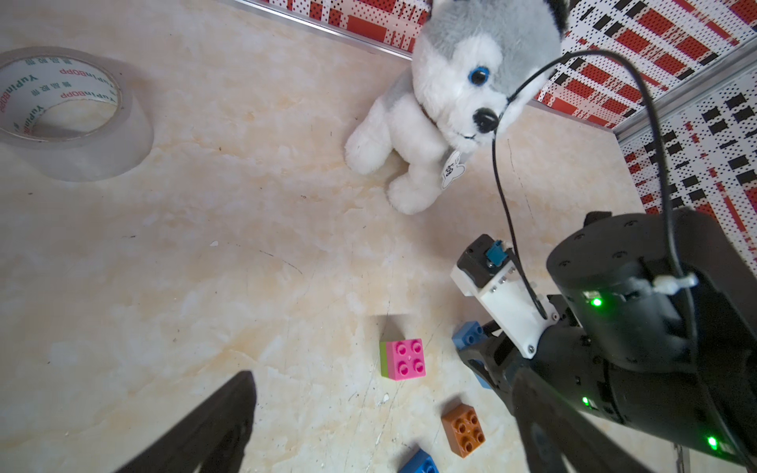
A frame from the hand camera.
The pink lego brick near 406,362 — how wide is it in reality?
4.2 centimeters
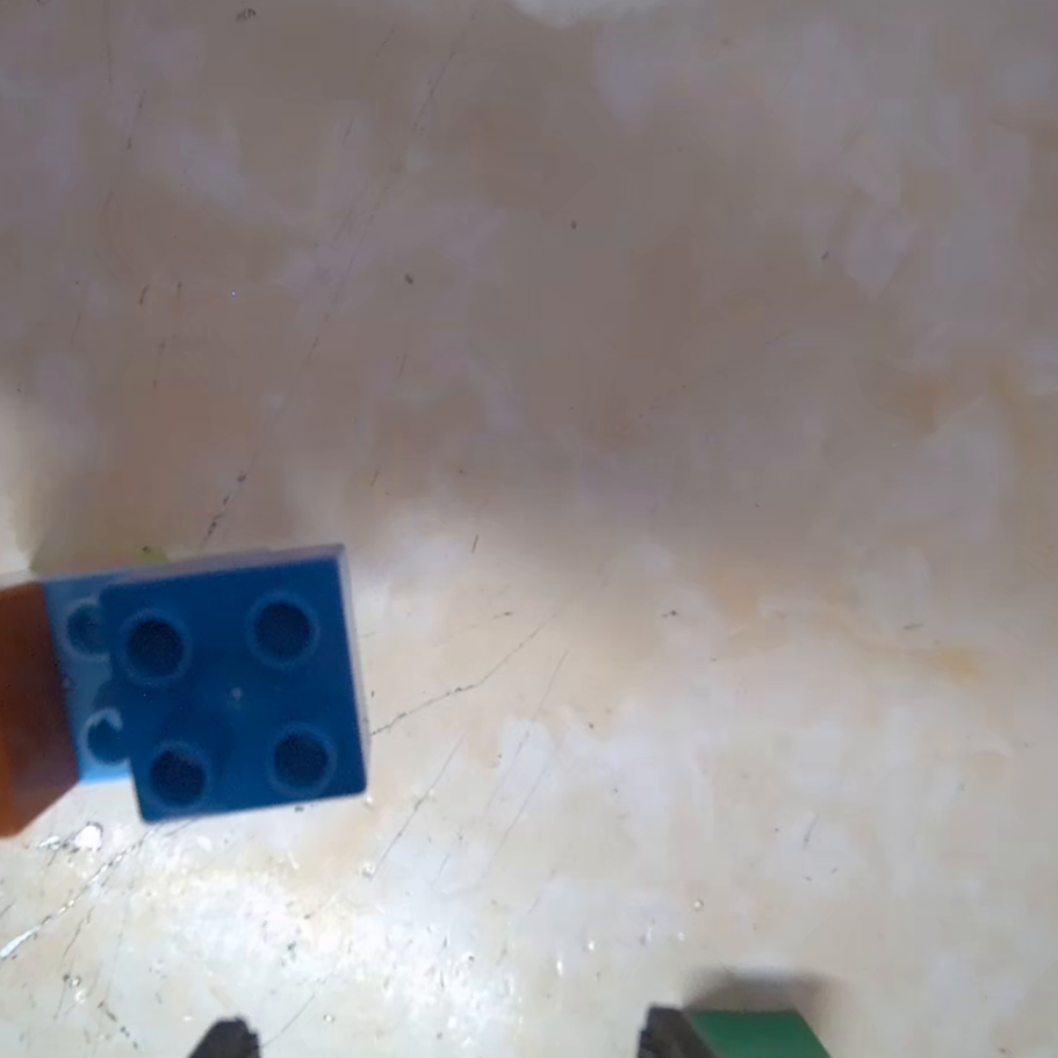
The dark blue square near 234,630 — how wide is it in reality?
3.1 centimeters
